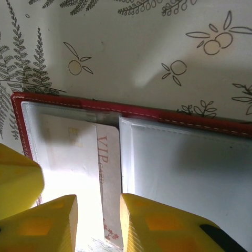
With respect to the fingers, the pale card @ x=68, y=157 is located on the left.
